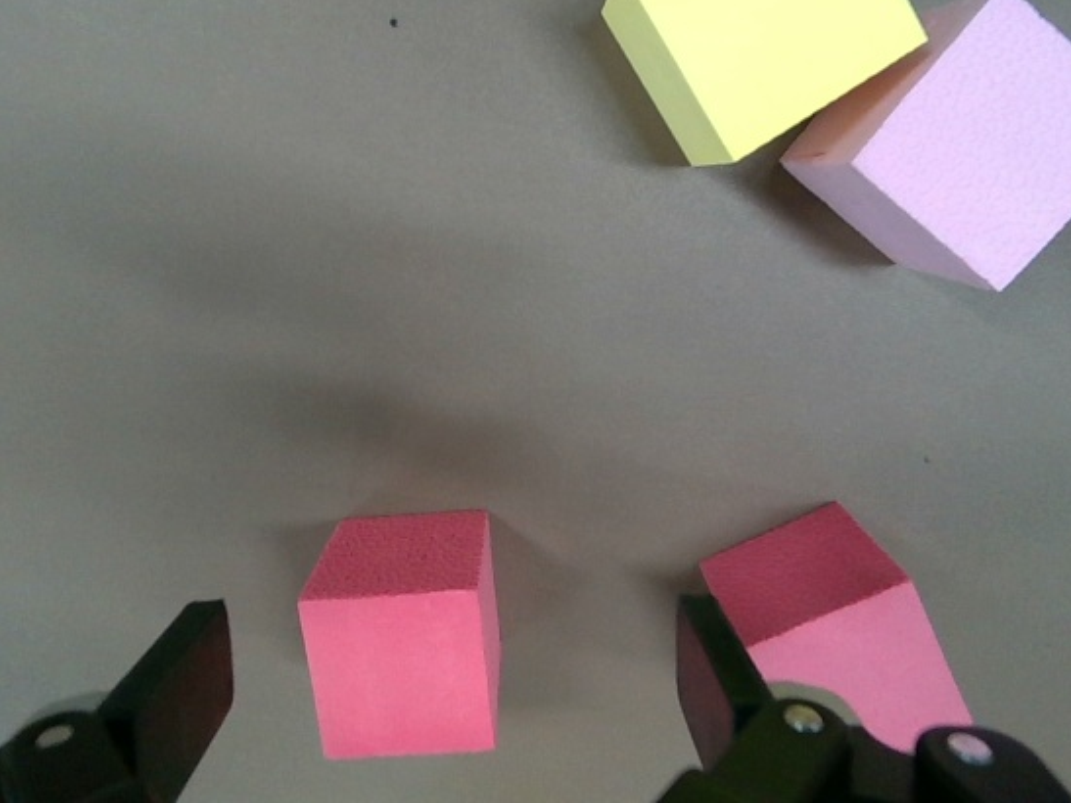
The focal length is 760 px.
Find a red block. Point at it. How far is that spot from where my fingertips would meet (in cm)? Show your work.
Where the fingertips would meet: pixel (453, 611), depth ≈ 16.4 cm
Red block: pixel (402, 655), depth ≈ 24.7 cm
Forward = object depth - fingertip depth = 24.7 - 16.4 = 8.3 cm
Right of the fingertips ≈ -2.2 cm
Down from the fingertips ≈ 4.5 cm
Total distance = √(forward² + right² + down²) = √(8.3² + (-2.2)² + 4.5²) = 9.7 cm
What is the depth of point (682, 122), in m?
0.241
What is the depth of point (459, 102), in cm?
26.8
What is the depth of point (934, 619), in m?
0.302
